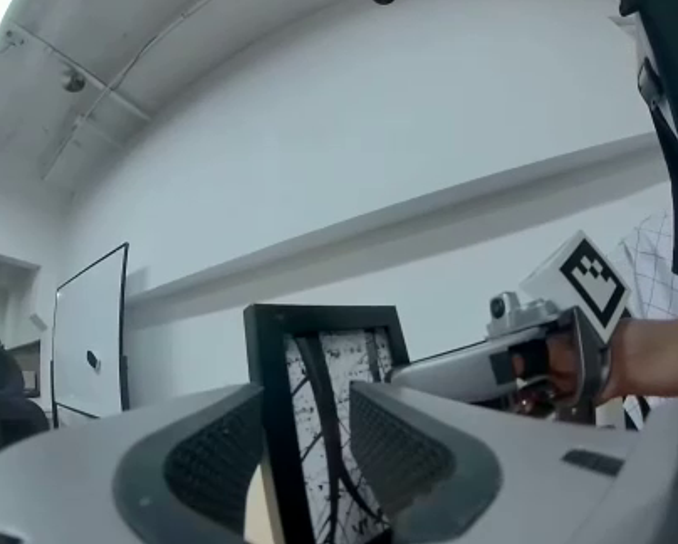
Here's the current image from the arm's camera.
Query: depth of the point at (x=358, y=120)
Round it.
Result: Around 0.92 meters.
Query: Need the farther of the point at (x=405, y=207) and the point at (x=328, y=282) from the camera.
Result: The point at (x=328, y=282).
Query: Distance of the point at (x=470, y=368) relative to the point at (x=405, y=207)? Round it.
Result: Around 0.75 meters.
Query: Could you estimate how far the point at (x=470, y=368) is from the camera? Round it.
Result: Around 0.14 meters.
Query: how far away is the point at (x=531, y=177) from the point at (x=328, y=197)
Round it.
Result: Around 0.72 meters.
Query: I want to know how far the point at (x=328, y=197) is from the camera. Round it.
Result: Around 0.88 meters.
